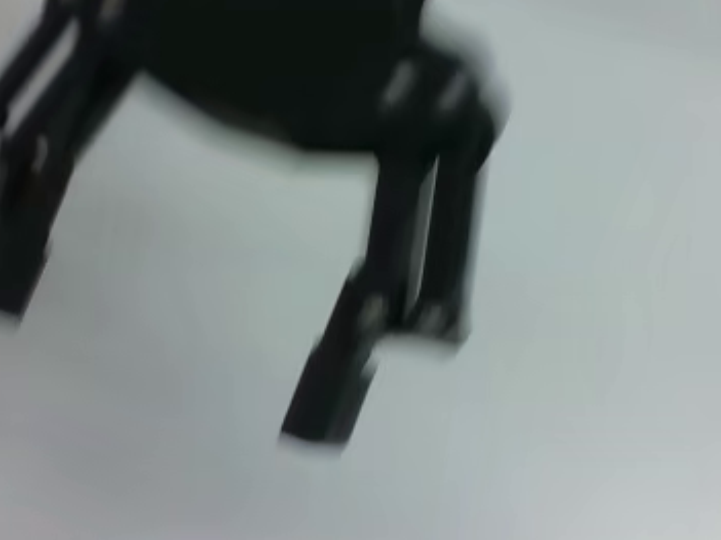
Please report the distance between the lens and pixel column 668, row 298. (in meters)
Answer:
0.42
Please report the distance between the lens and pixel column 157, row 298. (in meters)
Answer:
0.35
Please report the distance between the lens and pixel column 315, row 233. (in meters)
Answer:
0.38
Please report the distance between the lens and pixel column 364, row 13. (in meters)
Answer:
0.20
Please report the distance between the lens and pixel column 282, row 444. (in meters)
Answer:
0.33
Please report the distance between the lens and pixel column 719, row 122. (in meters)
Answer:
0.48
